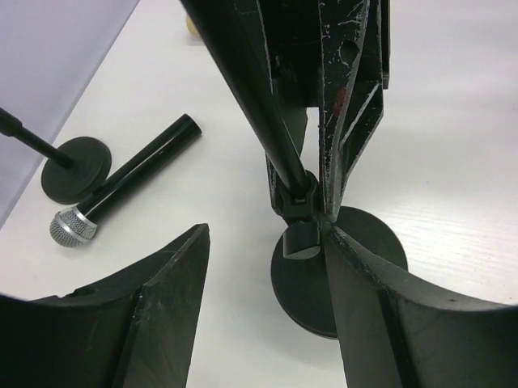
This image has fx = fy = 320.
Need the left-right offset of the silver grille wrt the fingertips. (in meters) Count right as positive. -0.235
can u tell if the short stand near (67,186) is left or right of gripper left
